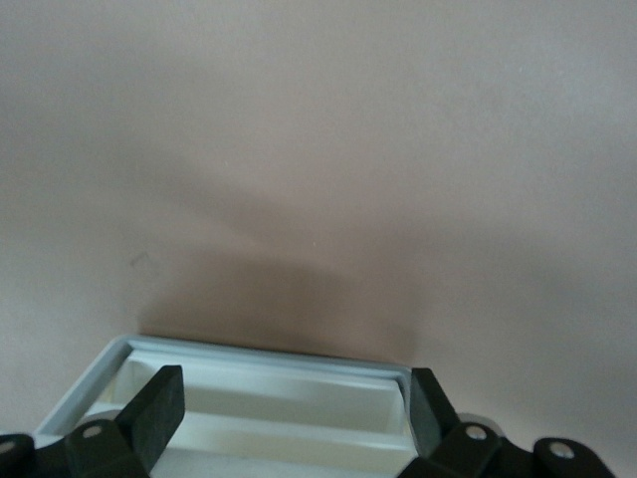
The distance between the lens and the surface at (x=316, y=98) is 29 cm.
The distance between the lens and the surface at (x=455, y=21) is 27 cm.
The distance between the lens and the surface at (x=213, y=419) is 29 cm.
